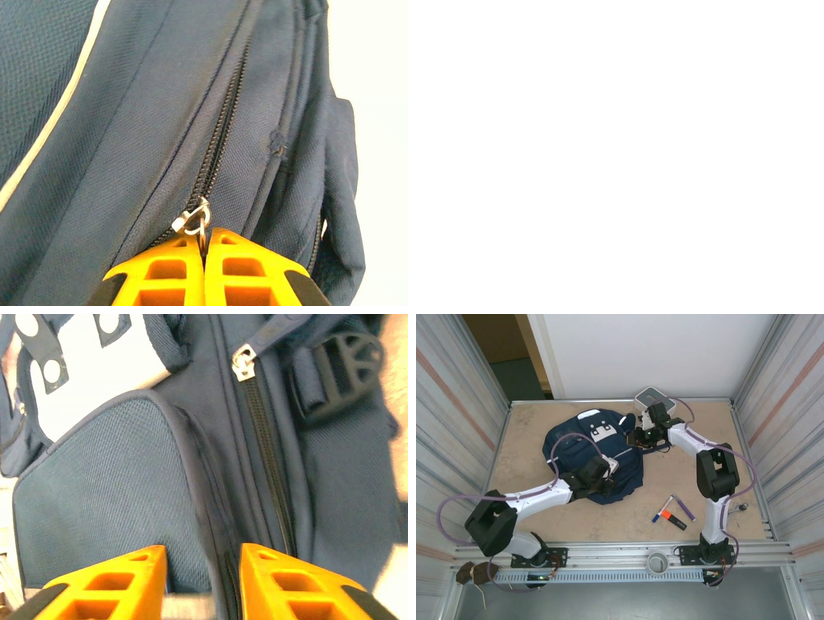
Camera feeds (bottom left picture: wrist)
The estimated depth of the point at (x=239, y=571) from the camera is 9.9 cm.
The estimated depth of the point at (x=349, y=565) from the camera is 11.6 cm.
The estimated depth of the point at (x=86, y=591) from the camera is 6.1 cm.
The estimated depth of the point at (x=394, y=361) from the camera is 12.8 cm.
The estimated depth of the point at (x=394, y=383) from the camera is 12.9 cm.
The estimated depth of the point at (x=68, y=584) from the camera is 6.4 cm.
